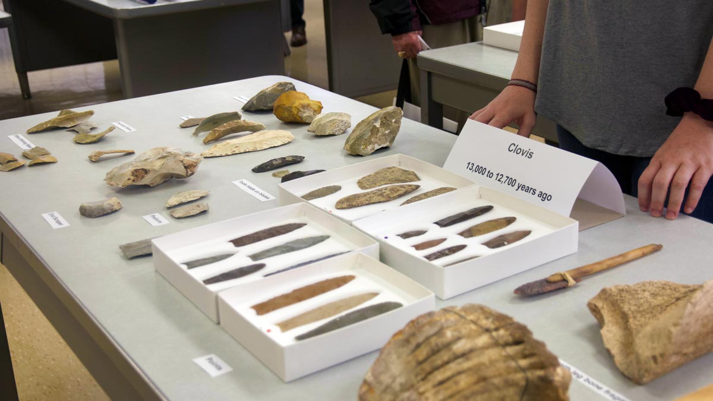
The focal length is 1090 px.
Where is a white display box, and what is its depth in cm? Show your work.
Position in the image: (245, 226)
Edge pixels: (155, 269), (369, 237)
Span in the image = sqrt((369 - 155)**2 + (269 - 237)**2) = 216 px
Actual span ~ 23.1 cm
Depth = focal length * actual span / span in the image = 1090 * 23.1 / 216 = 116.6 cm
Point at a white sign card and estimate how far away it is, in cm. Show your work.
Position in the image: (532, 170)
Edge pixels: (453, 145), (623, 198)
Span in the image = sqrt((623 - 453)**2 + (198 - 145)**2) = 178 px
Actual span ~ 20.6 cm
Depth = focal length * actual span / span in the image = 1090 * 20.6 / 178 = 126.1 cm
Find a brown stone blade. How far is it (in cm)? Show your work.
Position in the image: (302, 294)
Edge pixels: (254, 309), (355, 276)
Span in the image = sqrt((355 - 254)**2 + (309 - 276)**2) = 106 px
Actual span ~ 10.3 cm
Depth = focal length * actual span / span in the image = 1090 * 10.3 / 106 = 105.9 cm
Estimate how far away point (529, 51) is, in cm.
149.7
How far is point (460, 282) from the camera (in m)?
1.09
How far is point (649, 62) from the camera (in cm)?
132.0
